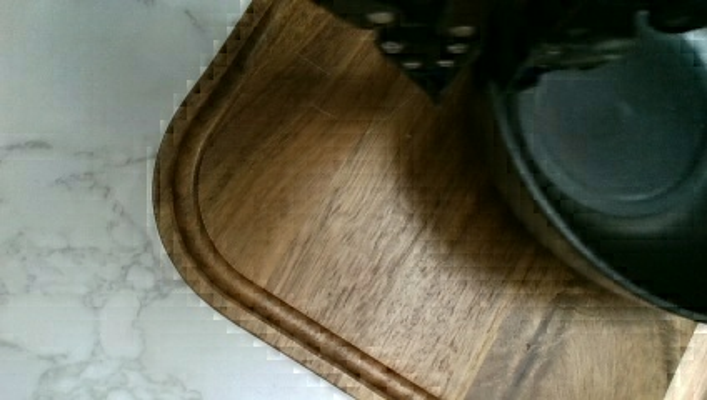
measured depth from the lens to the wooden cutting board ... 20 centimetres.
